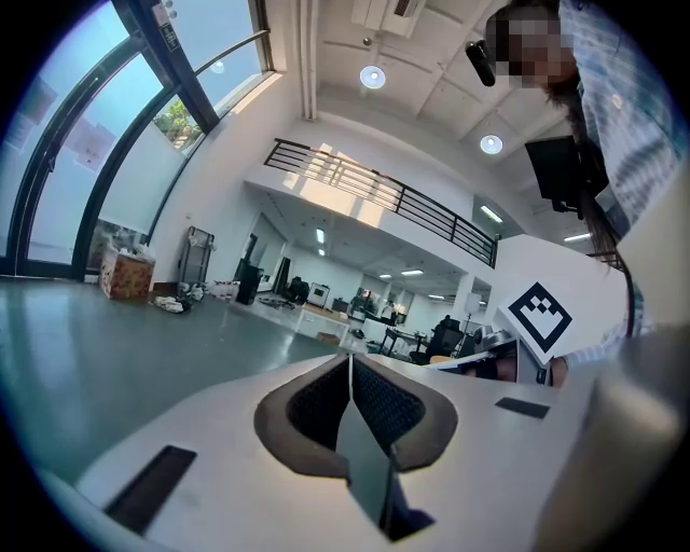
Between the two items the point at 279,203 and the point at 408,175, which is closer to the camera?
the point at 408,175

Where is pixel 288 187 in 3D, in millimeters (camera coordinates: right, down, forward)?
(-1152, -1661, 2756)

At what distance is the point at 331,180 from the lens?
3010 mm

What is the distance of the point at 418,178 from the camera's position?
130.16 inches

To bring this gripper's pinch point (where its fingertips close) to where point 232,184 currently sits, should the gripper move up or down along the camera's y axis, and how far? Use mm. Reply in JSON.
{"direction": "up", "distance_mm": 1700}

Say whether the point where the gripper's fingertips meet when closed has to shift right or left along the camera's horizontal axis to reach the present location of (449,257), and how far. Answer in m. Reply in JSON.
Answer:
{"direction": "right", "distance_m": 2.095}

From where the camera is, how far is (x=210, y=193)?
1.988 m

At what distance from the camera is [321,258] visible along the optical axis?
23.246 ft

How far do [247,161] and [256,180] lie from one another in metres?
0.422

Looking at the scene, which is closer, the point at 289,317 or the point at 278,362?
the point at 278,362

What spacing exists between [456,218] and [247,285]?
5.446 metres

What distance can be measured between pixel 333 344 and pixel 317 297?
42.31 inches

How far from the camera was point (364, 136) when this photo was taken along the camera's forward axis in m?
3.200

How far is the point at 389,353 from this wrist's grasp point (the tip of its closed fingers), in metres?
3.218

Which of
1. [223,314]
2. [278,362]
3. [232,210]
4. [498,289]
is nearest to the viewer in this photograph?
[278,362]

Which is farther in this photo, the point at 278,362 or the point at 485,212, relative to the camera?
the point at 485,212

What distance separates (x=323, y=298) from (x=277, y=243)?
4.217 m

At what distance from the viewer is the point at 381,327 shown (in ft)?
18.061

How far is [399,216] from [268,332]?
121.35 inches

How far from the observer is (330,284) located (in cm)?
699.8

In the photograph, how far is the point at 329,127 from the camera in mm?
3106

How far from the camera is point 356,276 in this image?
7.234 metres

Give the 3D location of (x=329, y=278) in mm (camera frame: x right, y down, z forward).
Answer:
(-871, 172, 7020)

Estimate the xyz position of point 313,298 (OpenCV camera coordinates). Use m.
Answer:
(-0.777, 0.503, 3.427)

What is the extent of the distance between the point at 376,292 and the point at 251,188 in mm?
6070

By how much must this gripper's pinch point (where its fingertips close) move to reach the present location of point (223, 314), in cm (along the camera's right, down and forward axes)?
(-193.4, 55.4, 199.0)

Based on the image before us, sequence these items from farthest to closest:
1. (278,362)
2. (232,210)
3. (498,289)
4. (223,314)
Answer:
(498,289) → (232,210) → (223,314) → (278,362)
